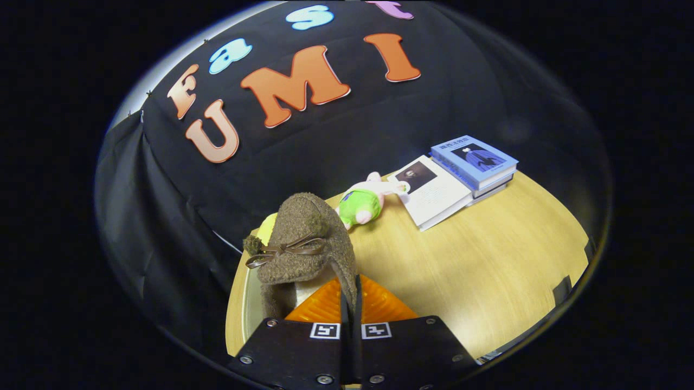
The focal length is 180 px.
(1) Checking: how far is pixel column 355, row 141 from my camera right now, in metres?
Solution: Approximately 0.674 metres.
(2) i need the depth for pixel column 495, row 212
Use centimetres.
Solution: Approximately 34.7 centimetres.
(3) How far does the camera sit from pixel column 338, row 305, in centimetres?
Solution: Approximately 9.6 centimetres.
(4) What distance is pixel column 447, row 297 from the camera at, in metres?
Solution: Approximately 0.255 metres.
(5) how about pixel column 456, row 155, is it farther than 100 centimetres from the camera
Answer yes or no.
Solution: No.
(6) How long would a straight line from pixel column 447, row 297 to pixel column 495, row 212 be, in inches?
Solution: Approximately 10.8 inches.
